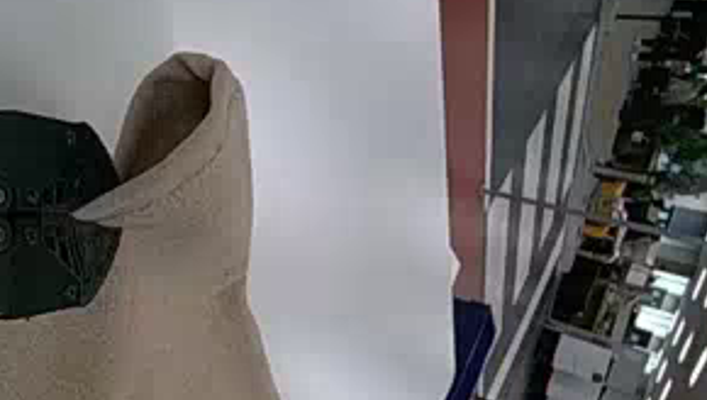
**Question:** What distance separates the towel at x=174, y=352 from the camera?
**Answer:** I'd say 330 mm.

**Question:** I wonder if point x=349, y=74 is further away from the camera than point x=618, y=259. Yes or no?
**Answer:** no

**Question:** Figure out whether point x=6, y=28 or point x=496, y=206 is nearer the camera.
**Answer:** Closer: point x=6, y=28

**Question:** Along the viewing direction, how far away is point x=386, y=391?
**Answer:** 726 mm.

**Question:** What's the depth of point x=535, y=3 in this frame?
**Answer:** Its depth is about 4095 mm.

